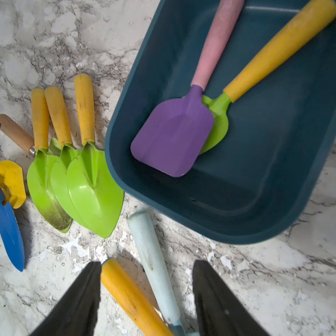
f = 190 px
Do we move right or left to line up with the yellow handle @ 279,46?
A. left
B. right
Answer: B
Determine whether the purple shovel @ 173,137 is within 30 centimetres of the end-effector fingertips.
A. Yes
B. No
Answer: A
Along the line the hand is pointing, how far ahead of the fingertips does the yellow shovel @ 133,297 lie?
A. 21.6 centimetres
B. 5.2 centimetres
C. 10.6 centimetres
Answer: B
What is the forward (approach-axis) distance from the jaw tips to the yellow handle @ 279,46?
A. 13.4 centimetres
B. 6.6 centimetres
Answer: A
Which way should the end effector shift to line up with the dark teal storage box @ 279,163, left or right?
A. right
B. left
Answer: A
